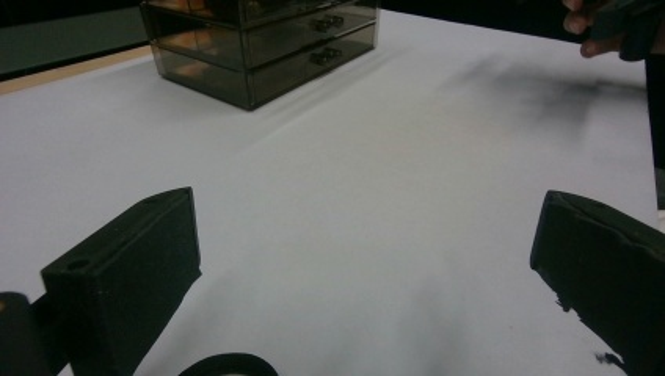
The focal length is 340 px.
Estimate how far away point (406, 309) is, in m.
0.156
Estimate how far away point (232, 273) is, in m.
0.168
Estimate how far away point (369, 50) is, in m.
0.437
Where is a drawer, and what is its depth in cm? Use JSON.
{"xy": [236, 49], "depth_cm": 27.0}
